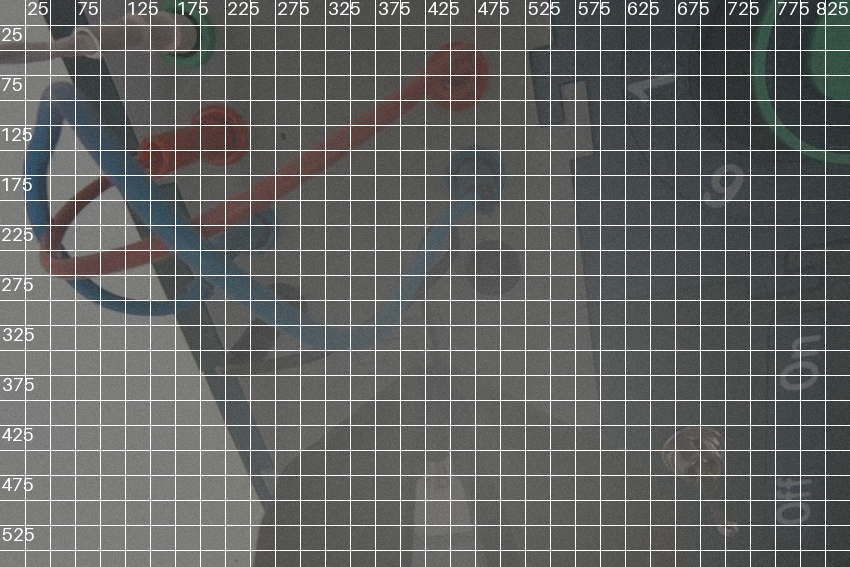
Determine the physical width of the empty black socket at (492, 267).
0.013 m
